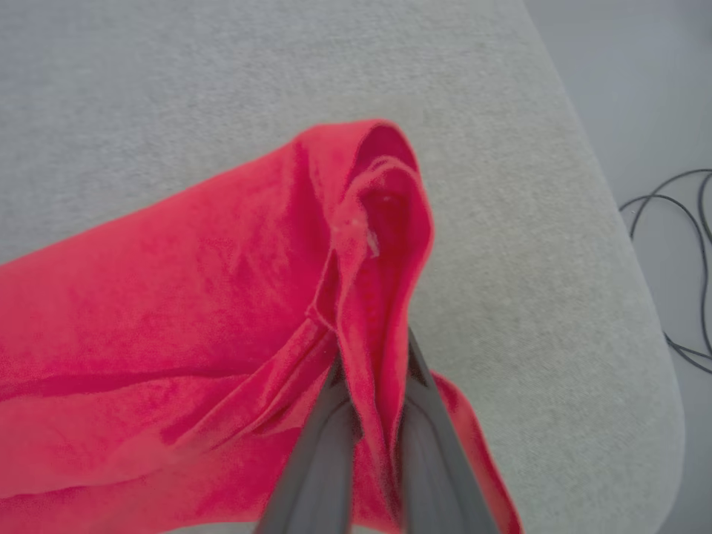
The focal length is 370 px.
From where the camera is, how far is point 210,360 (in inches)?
6.25

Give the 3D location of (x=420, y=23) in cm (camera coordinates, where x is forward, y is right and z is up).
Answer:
(22.6, 4.1, 15.3)

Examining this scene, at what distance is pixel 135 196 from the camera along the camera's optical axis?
0.18 m

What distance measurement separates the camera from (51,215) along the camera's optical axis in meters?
0.18

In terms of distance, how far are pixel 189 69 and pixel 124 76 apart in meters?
0.03

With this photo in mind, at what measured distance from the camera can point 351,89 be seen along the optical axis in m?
0.21

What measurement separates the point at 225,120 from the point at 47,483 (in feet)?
0.58

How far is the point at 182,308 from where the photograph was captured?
0.16 meters

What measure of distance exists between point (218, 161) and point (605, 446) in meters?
0.24

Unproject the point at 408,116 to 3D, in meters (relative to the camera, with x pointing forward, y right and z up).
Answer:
(0.205, 0.030, 0.085)

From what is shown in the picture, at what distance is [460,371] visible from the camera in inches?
6.83

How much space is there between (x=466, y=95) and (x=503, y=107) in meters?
0.02

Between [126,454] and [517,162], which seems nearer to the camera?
[126,454]

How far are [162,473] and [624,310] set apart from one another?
22.5cm

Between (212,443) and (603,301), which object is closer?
(212,443)

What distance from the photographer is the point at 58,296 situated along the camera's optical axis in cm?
15.5

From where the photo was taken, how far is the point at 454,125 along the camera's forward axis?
20.5 cm

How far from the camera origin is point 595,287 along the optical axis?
0.18 meters

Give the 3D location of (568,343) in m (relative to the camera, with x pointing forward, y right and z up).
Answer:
(0.179, 0.107, -0.039)

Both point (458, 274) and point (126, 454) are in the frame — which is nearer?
point (126, 454)

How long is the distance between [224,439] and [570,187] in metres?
0.21
